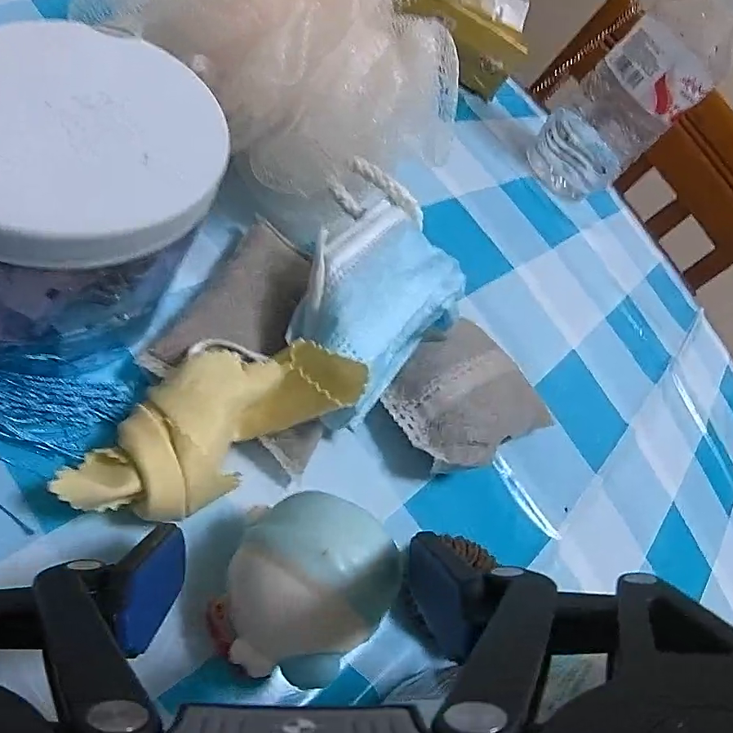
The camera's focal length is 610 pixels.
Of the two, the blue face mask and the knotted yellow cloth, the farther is the blue face mask.
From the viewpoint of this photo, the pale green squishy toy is 13.3 centimetres away.
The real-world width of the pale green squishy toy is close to 3.9 centimetres.
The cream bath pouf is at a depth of 17.1 centimetres.
